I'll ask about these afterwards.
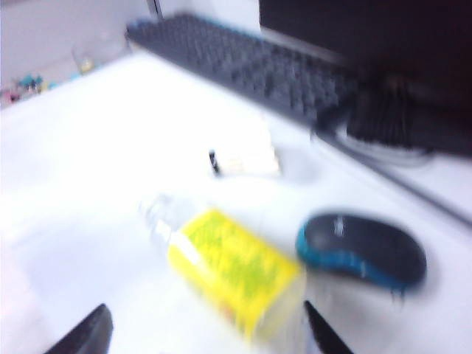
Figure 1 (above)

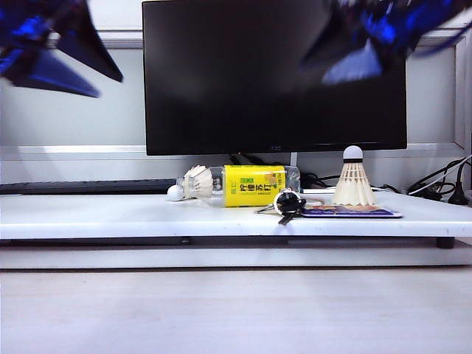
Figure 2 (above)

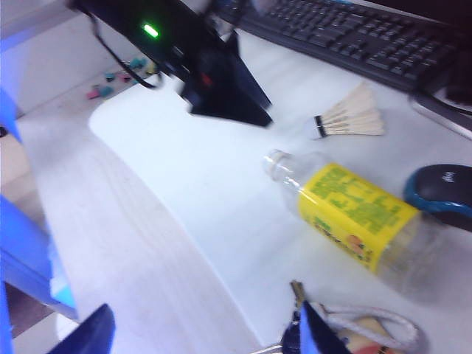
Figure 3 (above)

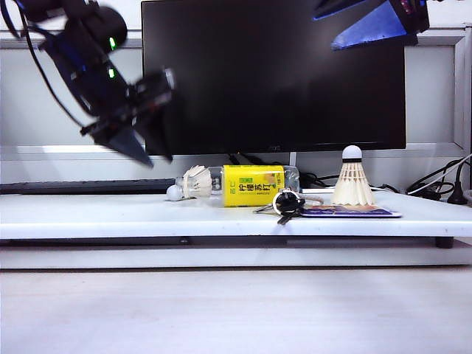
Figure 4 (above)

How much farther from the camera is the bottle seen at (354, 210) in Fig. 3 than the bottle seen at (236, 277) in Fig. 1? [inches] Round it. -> 2 inches
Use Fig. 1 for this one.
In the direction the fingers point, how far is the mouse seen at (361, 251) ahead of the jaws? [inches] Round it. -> 5 inches
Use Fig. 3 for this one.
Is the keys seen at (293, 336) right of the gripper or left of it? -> right
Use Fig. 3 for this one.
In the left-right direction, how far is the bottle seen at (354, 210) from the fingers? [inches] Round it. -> right by 4 inches
